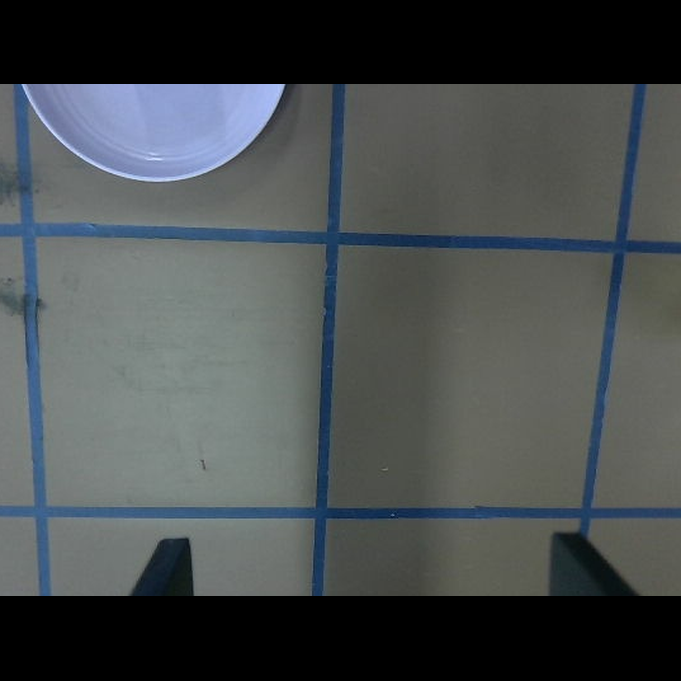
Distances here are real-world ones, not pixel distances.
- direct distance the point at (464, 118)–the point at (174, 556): 42.5 centimeters
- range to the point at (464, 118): 46.7 centimeters
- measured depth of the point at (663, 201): 49.2 centimeters
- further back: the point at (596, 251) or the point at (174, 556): the point at (596, 251)
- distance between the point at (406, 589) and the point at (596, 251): 34.2 centimeters
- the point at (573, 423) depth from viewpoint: 52.2 centimeters
